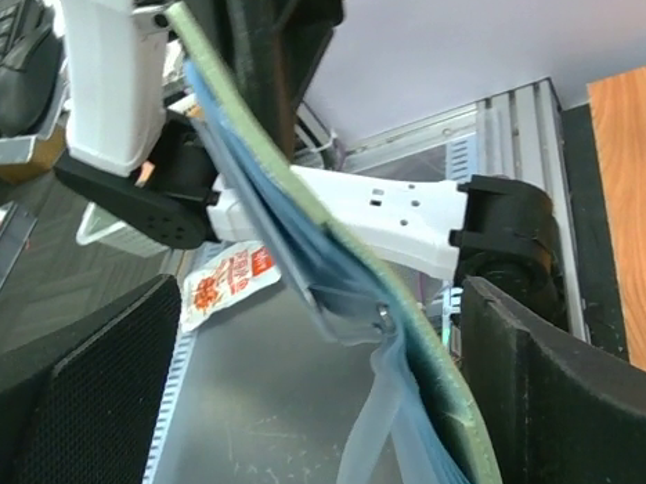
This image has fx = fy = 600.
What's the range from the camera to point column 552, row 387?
Approximately 8.4 centimetres.
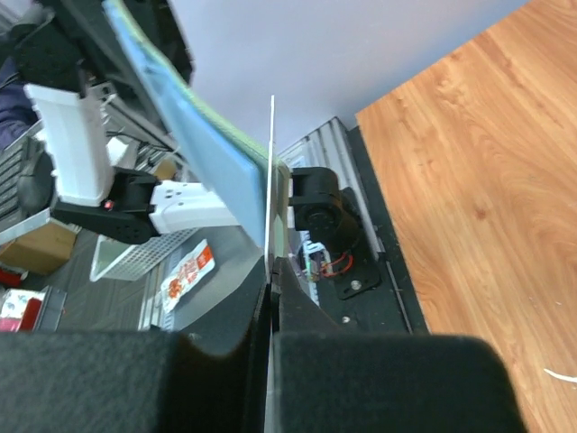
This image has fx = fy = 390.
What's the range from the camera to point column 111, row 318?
Approximately 266.2 centimetres.
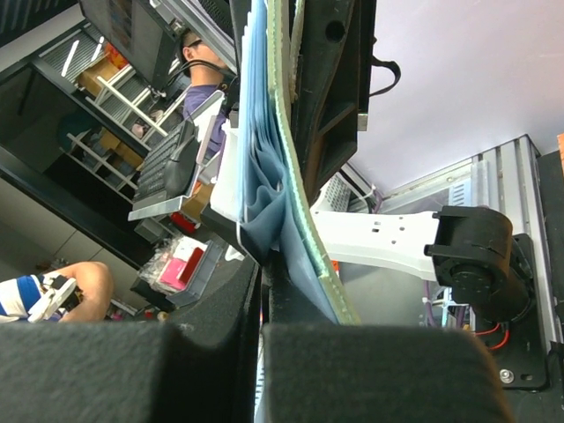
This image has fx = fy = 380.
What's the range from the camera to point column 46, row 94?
Approximately 419.0 centimetres.
